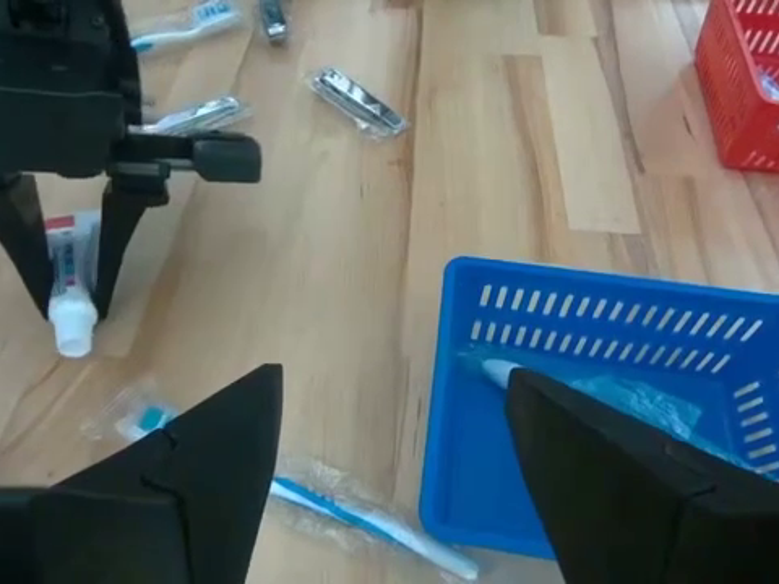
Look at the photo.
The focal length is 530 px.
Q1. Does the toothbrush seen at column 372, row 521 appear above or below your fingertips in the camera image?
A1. below

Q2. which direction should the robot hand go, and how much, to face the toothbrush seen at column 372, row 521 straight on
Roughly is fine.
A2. left: 4 mm, down: 107 mm

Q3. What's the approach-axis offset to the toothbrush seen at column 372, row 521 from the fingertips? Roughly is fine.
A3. 73 mm

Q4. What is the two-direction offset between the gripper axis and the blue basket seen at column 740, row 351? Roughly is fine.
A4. right: 160 mm, down: 49 mm

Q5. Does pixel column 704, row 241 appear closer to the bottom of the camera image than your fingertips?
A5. no

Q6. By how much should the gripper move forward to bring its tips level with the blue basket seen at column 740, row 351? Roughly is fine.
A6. 112 mm

